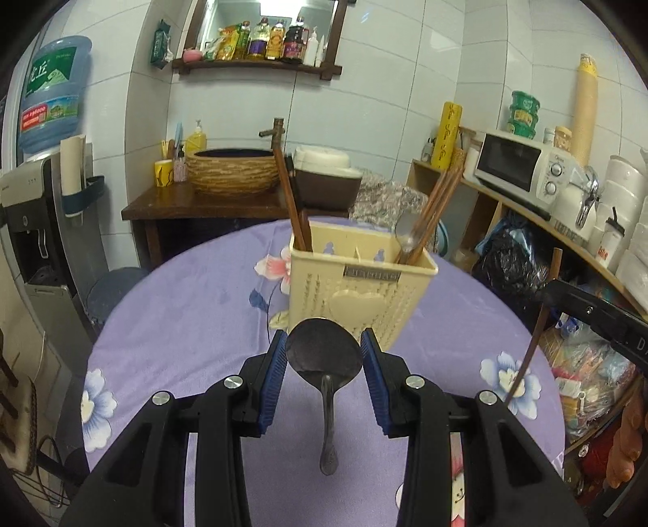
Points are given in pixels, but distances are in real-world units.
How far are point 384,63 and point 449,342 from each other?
127.2 cm

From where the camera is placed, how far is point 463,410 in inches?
2.52

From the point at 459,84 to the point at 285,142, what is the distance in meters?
1.068

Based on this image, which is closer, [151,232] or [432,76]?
[151,232]

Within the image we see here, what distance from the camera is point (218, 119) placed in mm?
902

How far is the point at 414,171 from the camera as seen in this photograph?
4.075 feet

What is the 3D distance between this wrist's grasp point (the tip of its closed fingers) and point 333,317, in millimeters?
118

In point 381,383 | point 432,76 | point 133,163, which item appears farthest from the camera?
point 432,76

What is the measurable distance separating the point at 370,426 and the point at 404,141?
1.322 meters

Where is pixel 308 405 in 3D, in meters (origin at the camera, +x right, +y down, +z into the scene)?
(-0.017, 0.145, 0.242)

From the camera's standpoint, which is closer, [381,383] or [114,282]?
[381,383]

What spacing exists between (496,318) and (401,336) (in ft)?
0.815

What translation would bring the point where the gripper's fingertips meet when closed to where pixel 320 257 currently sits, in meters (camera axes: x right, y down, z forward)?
(-0.003, -0.047, 0.075)

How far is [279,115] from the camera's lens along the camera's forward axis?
964 millimetres

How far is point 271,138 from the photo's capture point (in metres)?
1.018

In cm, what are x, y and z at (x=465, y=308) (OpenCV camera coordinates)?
(27.9, 7.3, 43.3)

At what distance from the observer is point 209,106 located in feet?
2.798

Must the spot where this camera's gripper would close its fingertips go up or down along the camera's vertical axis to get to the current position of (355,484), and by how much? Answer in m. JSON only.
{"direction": "down", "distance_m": 0.168}

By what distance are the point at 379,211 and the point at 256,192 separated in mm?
425

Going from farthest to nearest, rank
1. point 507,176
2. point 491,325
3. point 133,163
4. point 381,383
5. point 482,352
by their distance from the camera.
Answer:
point 507,176 → point 133,163 → point 491,325 → point 482,352 → point 381,383

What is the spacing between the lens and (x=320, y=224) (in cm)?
26.7

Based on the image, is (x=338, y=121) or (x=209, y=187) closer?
(x=209, y=187)

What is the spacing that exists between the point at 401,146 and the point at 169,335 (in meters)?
1.324

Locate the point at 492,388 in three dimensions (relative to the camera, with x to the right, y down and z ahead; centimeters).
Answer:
(25.1, 17.4, 27.8)

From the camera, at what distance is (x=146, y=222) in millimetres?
672

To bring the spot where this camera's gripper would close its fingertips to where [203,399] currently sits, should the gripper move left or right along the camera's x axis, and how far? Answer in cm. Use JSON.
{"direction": "left", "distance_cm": 3.9}

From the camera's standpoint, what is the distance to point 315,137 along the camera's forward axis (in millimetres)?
1060
